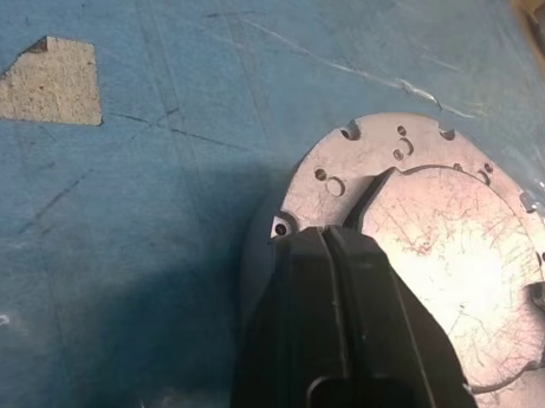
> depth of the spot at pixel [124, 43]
13.5 centimeters
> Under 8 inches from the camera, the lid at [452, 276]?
yes
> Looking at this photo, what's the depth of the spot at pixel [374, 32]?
25.6 centimeters
